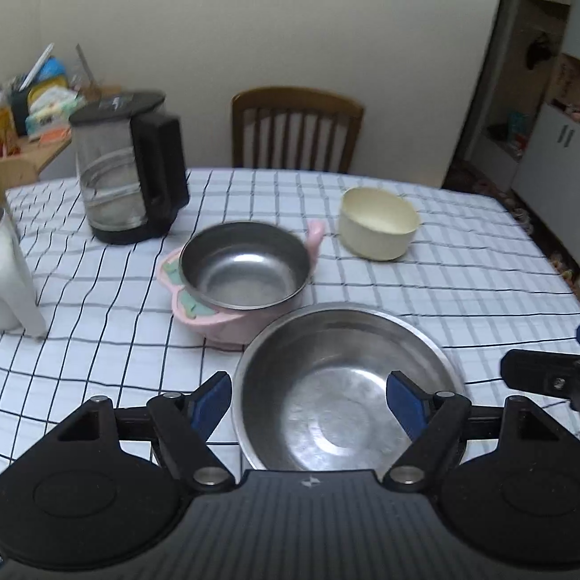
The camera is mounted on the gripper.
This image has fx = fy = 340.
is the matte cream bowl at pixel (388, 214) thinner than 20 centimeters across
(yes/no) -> yes
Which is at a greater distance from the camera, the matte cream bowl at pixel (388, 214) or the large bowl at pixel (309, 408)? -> the matte cream bowl
